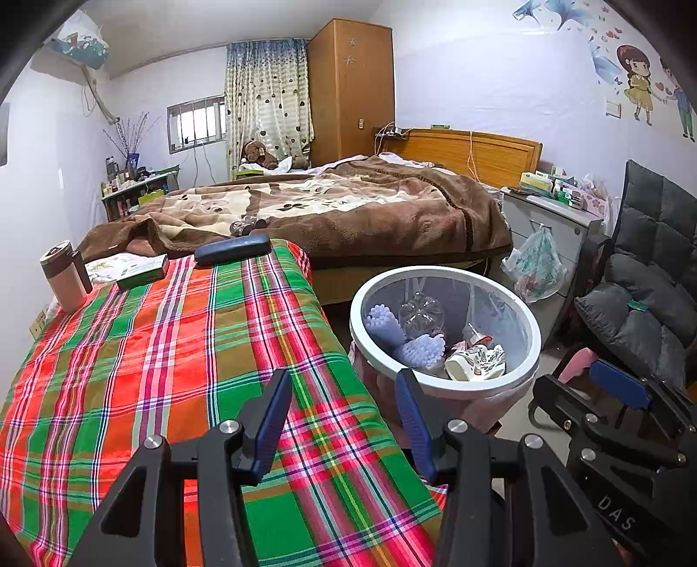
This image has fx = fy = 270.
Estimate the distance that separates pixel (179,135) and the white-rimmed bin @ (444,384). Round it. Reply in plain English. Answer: Estimated: 297 cm.
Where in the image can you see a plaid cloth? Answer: (174,371)
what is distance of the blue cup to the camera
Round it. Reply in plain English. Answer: I don't see any blue cup in this image.
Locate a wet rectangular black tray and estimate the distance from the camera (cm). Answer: The camera can't see the wet rectangular black tray from here.
